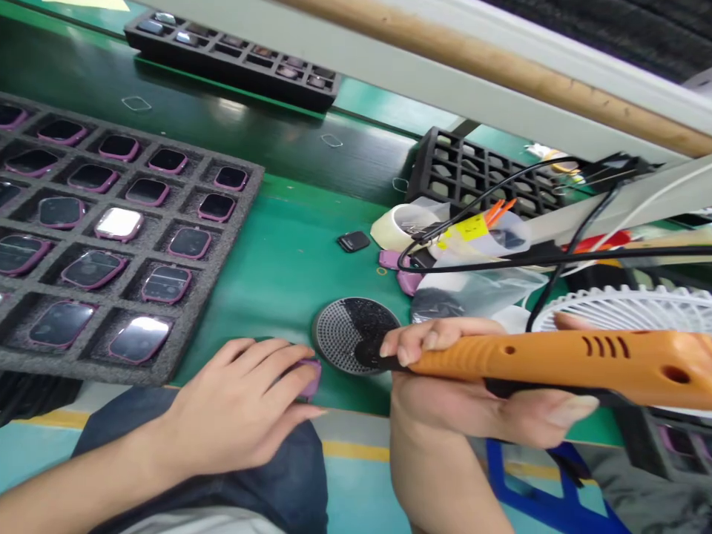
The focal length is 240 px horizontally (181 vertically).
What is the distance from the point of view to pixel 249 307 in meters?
0.27

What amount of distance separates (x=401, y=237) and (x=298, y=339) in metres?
0.23

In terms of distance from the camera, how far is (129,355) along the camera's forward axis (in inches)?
6.16

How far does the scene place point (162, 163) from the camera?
234 mm

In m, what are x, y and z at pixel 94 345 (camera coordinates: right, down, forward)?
(-0.227, 0.095, 0.153)

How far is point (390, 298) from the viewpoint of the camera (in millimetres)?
372

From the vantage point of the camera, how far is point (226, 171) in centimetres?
28.1

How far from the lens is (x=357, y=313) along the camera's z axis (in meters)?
0.32

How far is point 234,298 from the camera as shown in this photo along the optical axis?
10.29 inches

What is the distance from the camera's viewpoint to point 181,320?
184 mm

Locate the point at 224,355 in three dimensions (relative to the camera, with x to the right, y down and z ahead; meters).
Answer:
(-0.123, 0.113, 0.201)

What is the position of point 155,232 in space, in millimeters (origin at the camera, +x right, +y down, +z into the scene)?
(-213, -49, 203)

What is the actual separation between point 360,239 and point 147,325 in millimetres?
305

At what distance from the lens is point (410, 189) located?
0.50m
